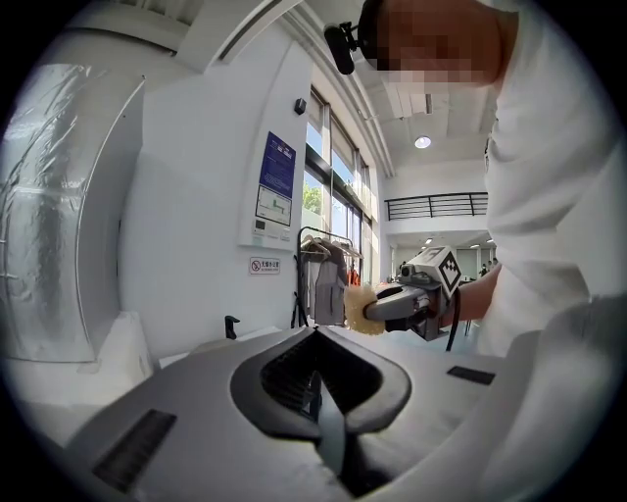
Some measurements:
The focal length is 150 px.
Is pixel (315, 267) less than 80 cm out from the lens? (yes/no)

no

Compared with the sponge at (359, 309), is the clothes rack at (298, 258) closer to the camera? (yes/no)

no

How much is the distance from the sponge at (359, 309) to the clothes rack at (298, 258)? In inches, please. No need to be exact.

38 in

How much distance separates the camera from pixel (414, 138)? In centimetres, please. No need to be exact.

376 cm

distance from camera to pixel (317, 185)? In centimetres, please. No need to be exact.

211 cm

